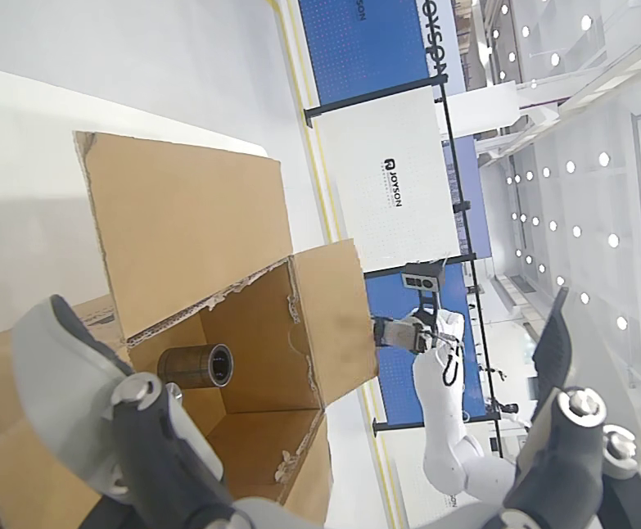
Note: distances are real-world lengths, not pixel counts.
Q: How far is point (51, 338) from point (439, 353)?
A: 633mm
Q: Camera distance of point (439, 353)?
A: 653mm
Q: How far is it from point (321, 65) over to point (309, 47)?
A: 167mm
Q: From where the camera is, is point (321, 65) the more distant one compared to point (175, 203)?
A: Yes
